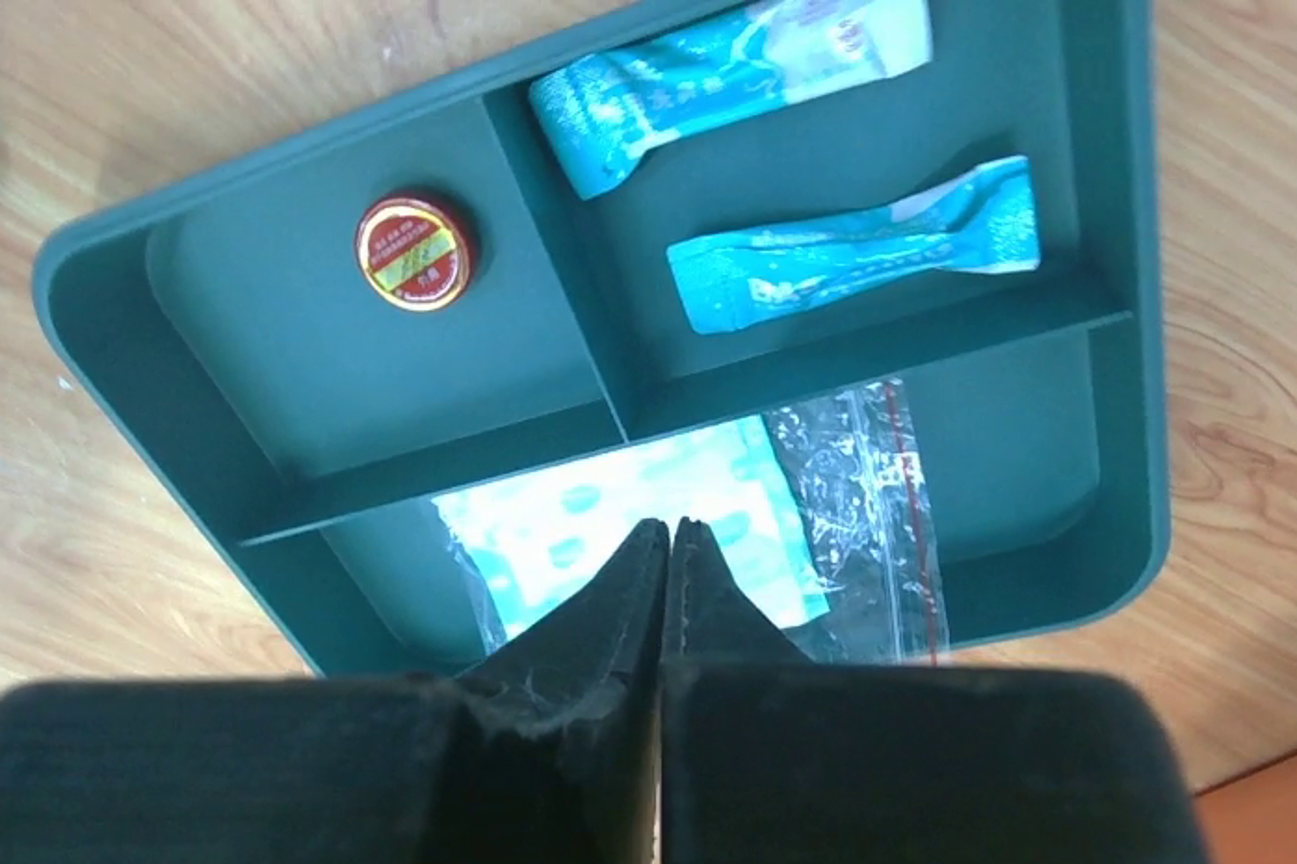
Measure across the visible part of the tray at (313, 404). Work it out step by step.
Real size ~ 21.8 cm
Edge pixels: (67, 362), (1158, 303)
Apparent size = sqrt((1158 - 67)**2 + (362 - 303)**2) = 1093 px
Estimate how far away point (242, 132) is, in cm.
16.7
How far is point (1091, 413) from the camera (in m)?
0.188
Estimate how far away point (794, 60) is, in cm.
14.6
